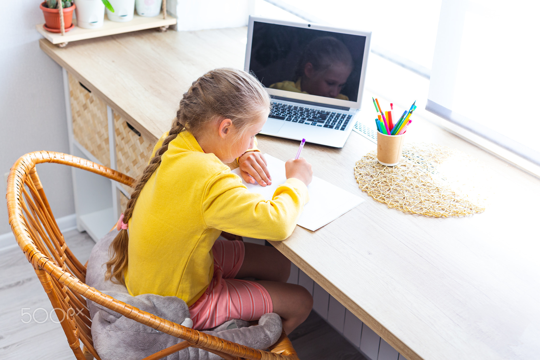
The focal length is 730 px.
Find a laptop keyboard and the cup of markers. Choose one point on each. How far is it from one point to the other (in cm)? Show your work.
Laptop keyboard: pixel (309, 116), depth ≈ 224.1 cm
Cup of markers: pixel (391, 134), depth ≈ 202.9 cm
Offset across the image ≈ 22.6 cm
Depth offset = 224.1 − 202.9 = 21.2 cm
Straight-line distance = √(offset across the image² + depth offset²) = √(22.6² + 21.2²) = 31.0 cm
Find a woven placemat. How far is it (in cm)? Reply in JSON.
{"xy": [424, 181], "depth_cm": 201.4}
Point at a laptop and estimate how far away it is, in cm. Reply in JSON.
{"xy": [309, 77], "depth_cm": 224.8}
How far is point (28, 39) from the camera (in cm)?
263.5
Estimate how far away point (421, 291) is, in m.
1.67
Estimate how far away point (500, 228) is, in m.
1.87
